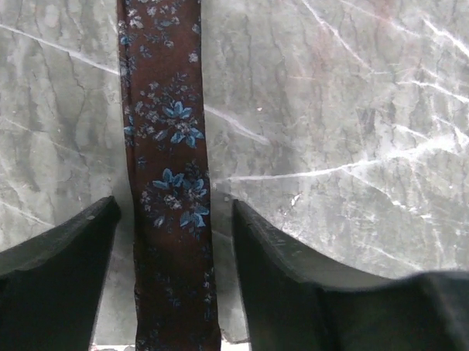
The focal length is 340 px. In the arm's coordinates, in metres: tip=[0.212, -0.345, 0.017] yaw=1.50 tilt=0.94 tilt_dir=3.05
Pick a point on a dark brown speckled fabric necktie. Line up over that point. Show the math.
Dark brown speckled fabric necktie: pixel (159, 2)
Where the gripper would land: (172, 206)
Offset right in the image ≈ -0.007 m
Offset up in the image ≈ 0.088 m
Image right, in the arm's axes = (cos(yaw), sin(yaw)) = (cos(1.50), sin(1.50)) = (0.071, 0.997)
Image up, in the arm's axes = (-sin(yaw), cos(yaw)) = (-0.997, 0.071)
Move = offset right × image right + offset up × image up = -0.007 × (0.071, 0.997) + 0.088 × (-0.997, 0.071) = (-0.088, -0.001) m
Target = tip + move = (0.212, -0.345) + (-0.088, -0.001) = (0.124, -0.346) m
Distance to move = √((-0.088)² + (-0.001)²) = 0.088 m
Lined up before the move (within 0.02 m)? 0.088 ≥ 0.02, so no
